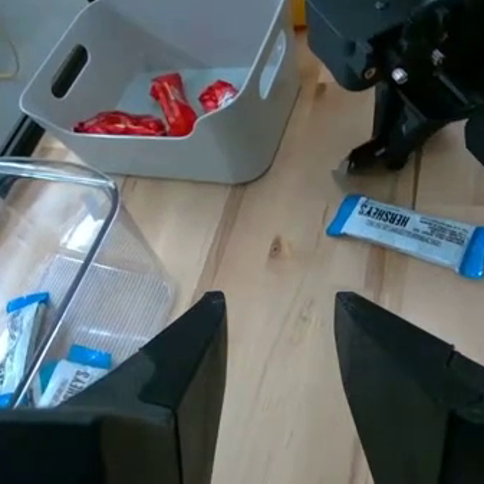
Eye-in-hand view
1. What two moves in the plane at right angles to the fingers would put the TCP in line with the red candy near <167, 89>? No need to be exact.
Left: 0.07 m, up: 0.03 m.
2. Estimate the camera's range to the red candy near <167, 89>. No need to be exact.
0.39 m.
